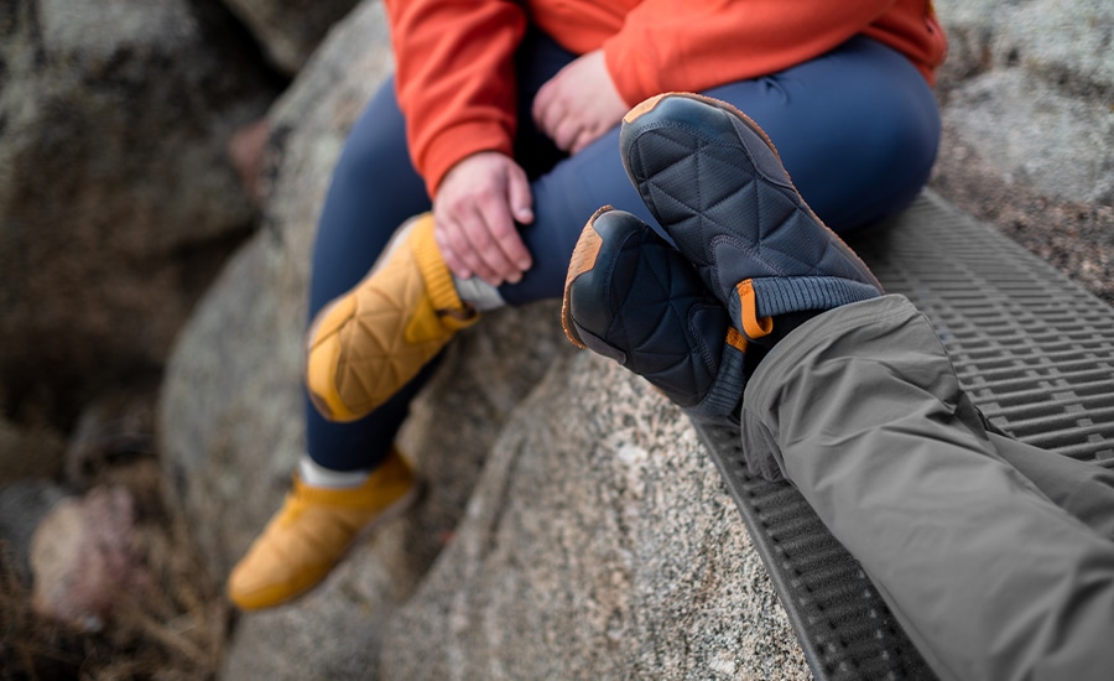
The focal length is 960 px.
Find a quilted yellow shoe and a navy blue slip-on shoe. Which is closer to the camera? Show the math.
Quilted yellow shoe: pixel (385, 327), depth: about 97.2 cm
Navy blue slip-on shoe: pixel (738, 212), depth: about 78.6 cm
Compare the depths: 78.6 < 97.2
Answer: navy blue slip-on shoe
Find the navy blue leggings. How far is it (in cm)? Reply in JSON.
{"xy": [801, 108], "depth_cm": 85.6}
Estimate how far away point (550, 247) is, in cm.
92.6
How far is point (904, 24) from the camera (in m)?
0.927
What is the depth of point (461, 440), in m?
1.301
